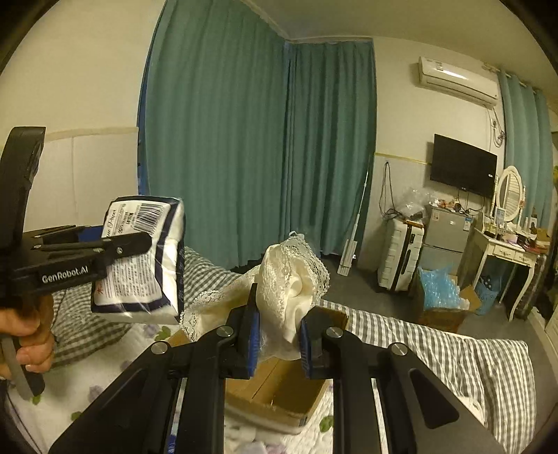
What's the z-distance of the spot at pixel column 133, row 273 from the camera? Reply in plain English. It's 0.5ft away.
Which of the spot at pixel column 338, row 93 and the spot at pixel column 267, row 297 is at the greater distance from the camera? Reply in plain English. It would be the spot at pixel column 338, row 93.
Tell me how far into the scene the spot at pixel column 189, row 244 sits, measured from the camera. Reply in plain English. 4.3ft or so.
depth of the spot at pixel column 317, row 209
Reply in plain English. Somewhere near 7.3ft.
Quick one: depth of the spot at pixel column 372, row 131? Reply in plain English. It's roughly 5.7ft from the lens.
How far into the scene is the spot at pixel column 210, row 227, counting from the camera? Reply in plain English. Approximately 4.8ft.
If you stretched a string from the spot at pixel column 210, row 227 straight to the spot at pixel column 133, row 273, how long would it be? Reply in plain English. About 4.5ft.
